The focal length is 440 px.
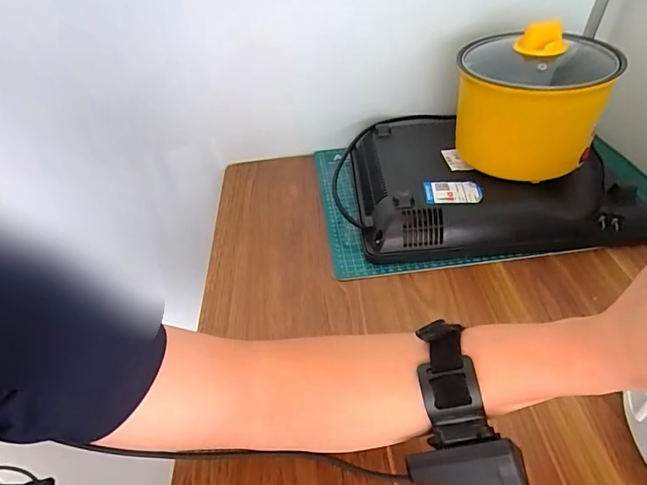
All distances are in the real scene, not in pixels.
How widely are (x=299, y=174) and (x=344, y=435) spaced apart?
0.463 meters

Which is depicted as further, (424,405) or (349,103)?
(349,103)

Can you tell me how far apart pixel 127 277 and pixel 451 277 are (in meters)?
0.630

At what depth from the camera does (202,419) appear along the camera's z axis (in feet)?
0.980

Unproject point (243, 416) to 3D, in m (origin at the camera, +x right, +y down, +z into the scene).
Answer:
(-0.055, 0.121, 0.306)

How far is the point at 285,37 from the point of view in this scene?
0.501 metres

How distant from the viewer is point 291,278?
527 mm

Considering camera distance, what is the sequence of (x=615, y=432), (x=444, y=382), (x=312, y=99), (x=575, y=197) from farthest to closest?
(x=312, y=99)
(x=575, y=197)
(x=615, y=432)
(x=444, y=382)

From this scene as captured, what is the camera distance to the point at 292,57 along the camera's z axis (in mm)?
551

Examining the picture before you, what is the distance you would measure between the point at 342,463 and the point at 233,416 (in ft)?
0.286

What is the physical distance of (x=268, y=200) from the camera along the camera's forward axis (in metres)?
0.645

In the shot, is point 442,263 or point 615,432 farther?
point 442,263

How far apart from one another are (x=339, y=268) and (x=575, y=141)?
29.9cm

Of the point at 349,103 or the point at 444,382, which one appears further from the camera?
the point at 349,103

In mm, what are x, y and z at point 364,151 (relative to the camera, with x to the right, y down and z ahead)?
(61, -136, 663)

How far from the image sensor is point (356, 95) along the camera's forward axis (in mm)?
655

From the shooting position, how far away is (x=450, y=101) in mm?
688

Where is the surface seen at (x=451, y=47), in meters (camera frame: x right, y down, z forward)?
(0.167, -0.256, 0.579)

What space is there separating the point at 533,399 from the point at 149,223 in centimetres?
72.3

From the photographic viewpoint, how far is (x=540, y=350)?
0.263m

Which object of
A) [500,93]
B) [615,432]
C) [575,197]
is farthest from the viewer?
[575,197]

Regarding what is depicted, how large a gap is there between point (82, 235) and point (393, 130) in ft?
1.933

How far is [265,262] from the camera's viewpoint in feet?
1.795
